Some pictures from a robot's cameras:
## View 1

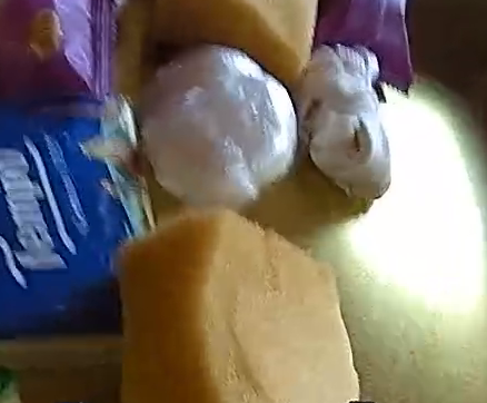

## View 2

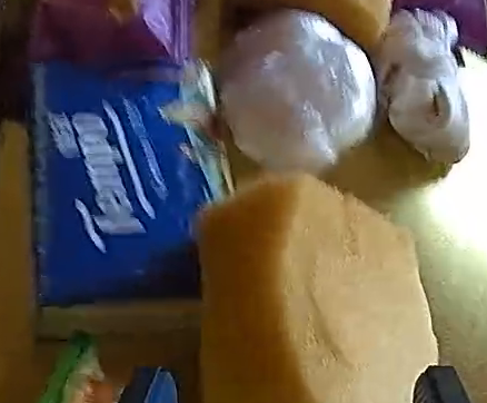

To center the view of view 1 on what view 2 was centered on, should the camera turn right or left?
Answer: Left
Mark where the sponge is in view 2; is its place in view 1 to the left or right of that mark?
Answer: Left
